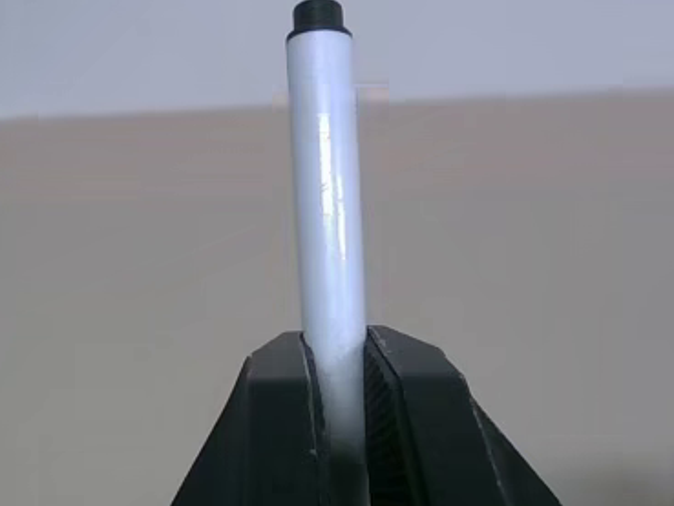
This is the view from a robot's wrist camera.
With the spot at pixel (494, 444) set to zero depth, the spot at pixel (273, 347) sits at 2.3 cm.
The front-to-back separation from the spot at pixel (499, 503) back to the spot at pixel (346, 176) is 3.7 cm.
The z-distance from the camera to the marker at (329, 214) is 9.6 cm.
